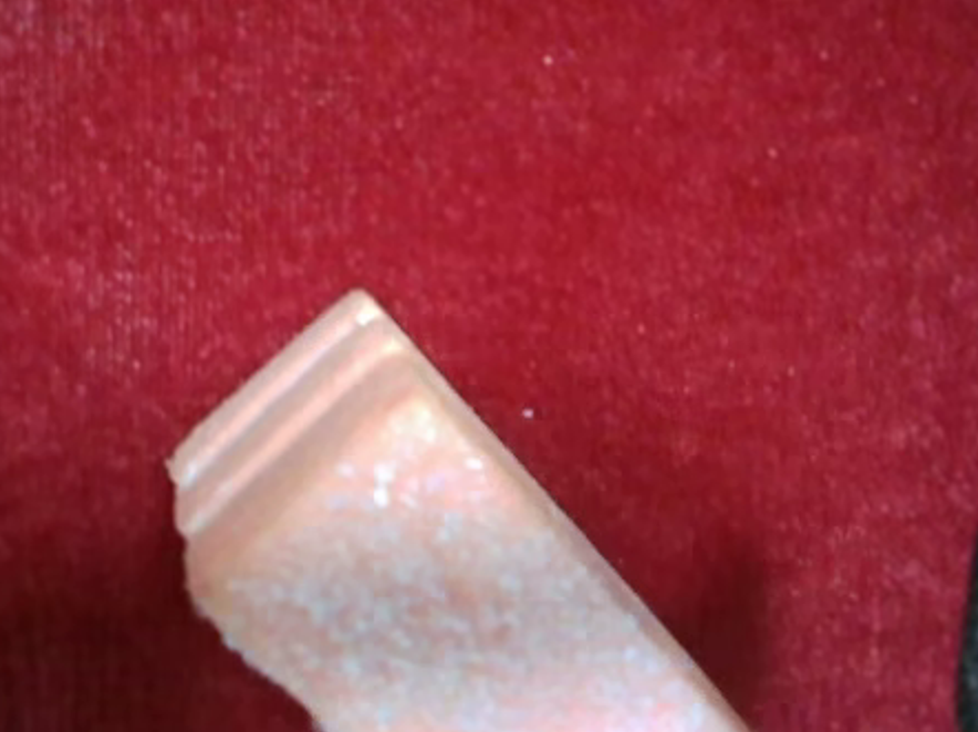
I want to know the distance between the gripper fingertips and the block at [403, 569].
Roughly 1.2 cm.
